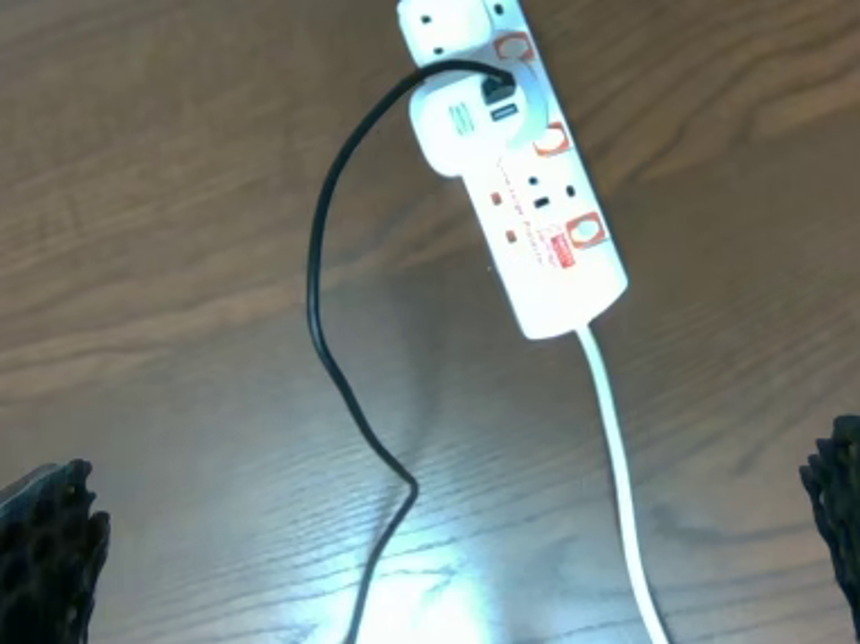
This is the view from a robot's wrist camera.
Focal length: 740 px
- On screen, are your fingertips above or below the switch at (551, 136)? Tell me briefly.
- In the image, the fingertips are below the switch at (551, 136).
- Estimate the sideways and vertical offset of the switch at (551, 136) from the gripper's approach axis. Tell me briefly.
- Move 6.8cm to the right and 4.9cm down.
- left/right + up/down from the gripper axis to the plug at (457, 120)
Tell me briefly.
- It's 1.4cm to the right and 3.2cm down.
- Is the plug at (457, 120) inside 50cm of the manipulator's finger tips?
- Yes
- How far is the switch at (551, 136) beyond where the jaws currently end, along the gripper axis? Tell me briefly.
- 32.5cm from the fingertips.
